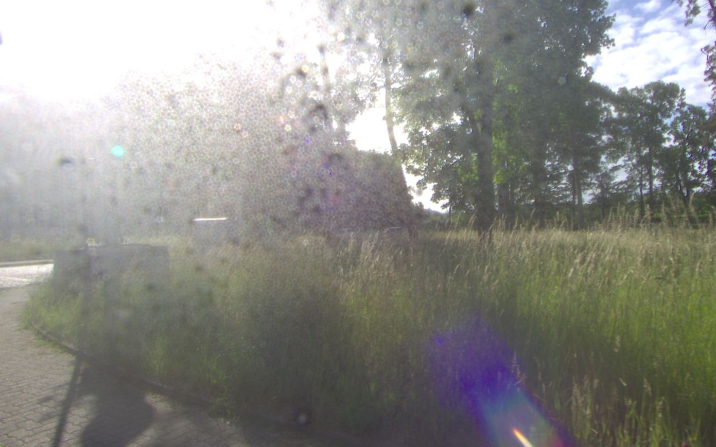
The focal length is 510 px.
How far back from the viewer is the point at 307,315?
504cm

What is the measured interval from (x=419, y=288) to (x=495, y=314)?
2.18ft

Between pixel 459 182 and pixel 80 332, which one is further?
pixel 459 182

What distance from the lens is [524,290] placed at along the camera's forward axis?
4.38 m

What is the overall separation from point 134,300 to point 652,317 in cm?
590

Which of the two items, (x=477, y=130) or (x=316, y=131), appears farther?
(x=316, y=131)

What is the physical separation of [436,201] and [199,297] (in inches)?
598

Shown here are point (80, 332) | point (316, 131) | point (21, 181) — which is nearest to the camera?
point (80, 332)

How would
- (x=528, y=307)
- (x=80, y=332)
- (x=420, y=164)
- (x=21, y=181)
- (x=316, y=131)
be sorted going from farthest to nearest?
1. (x=21, y=181)
2. (x=316, y=131)
3. (x=420, y=164)
4. (x=80, y=332)
5. (x=528, y=307)

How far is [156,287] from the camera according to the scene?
6.76 meters

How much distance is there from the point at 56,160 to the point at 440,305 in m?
57.0

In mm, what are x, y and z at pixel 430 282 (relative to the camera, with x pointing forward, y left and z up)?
(4728, -690, -535)

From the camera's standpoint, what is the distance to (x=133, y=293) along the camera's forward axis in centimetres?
725

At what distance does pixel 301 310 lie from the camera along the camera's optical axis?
5155mm

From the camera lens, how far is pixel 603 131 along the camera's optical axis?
43254 mm

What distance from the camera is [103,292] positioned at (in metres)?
7.41

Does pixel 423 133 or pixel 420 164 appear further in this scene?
pixel 420 164

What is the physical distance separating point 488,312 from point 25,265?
24058 millimetres

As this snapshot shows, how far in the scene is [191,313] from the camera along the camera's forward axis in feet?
19.2

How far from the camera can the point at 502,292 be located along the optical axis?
15.2 ft

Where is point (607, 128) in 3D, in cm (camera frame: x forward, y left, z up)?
(4272, -2142, 785)

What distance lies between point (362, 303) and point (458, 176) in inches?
643

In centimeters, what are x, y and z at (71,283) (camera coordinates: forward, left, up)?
(905, 502, -101)
